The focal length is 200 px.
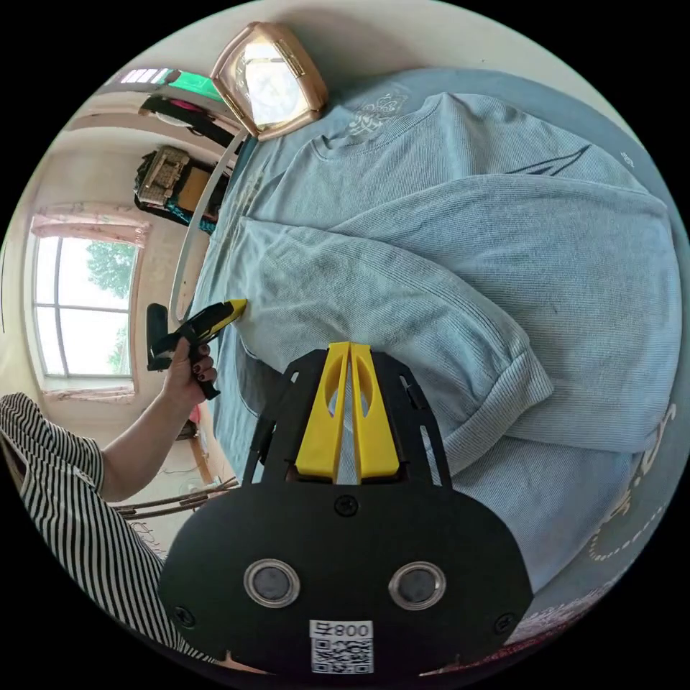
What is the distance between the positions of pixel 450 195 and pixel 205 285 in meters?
0.862

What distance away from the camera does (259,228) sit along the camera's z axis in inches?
14.23

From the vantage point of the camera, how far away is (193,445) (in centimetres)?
359.4

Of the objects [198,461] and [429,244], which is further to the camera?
[198,461]

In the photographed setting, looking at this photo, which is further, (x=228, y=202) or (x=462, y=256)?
(x=228, y=202)

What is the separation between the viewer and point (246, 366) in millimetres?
334

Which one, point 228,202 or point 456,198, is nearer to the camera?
point 456,198

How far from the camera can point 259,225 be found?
0.369 metres

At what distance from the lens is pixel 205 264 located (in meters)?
0.703

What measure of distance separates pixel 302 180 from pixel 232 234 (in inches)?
14.08

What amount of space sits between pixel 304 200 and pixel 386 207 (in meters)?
0.201

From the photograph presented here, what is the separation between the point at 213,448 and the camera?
9.348ft

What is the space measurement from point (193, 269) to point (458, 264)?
3925mm

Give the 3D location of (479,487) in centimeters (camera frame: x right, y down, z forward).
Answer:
(10.8, 11.2, 12.2)

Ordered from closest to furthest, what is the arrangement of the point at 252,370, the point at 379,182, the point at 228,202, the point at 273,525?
1. the point at 273,525
2. the point at 379,182
3. the point at 252,370
4. the point at 228,202

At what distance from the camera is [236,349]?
36.9cm

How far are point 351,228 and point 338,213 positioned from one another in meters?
0.053

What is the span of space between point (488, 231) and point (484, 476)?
202 mm

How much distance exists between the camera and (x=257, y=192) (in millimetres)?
459

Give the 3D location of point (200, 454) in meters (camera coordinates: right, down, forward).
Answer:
(-3.340, 2.333, 3.492)

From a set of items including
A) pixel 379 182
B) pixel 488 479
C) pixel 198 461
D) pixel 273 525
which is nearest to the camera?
pixel 273 525

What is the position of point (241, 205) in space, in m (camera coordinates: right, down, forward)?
(-0.357, -0.493, 0.520)

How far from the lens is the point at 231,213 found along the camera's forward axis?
0.572 metres
